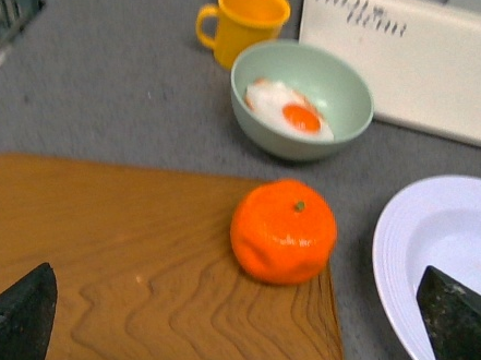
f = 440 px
To bring the tool in line with the orange, nudge it right.
The left/right displacement of the plate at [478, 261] relative to the tool tip is 23.9cm right.
To be level with the orange, the gripper must still advance 16.5cm.
The depth of the plate is 37.8cm.
